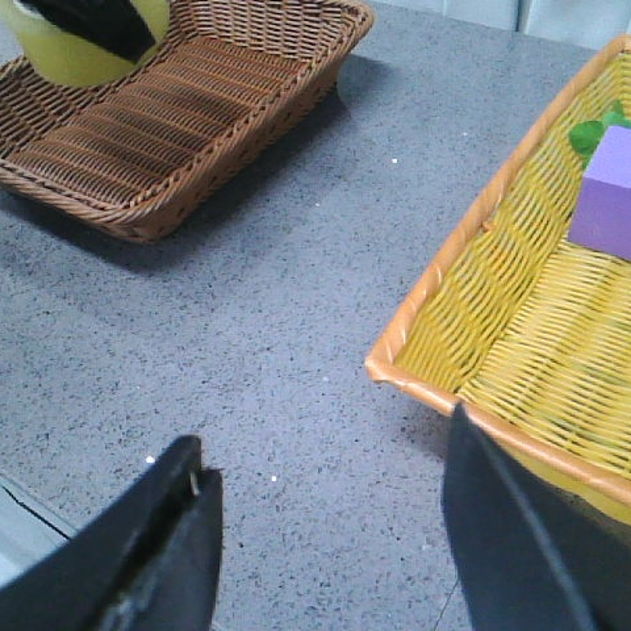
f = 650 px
- Should a planner that only sees the left half of the picture be able to grasp the tape?
= yes
- If the camera swivels sideways, in which direction, left or right, does the tape get centred before it is lost?
= left
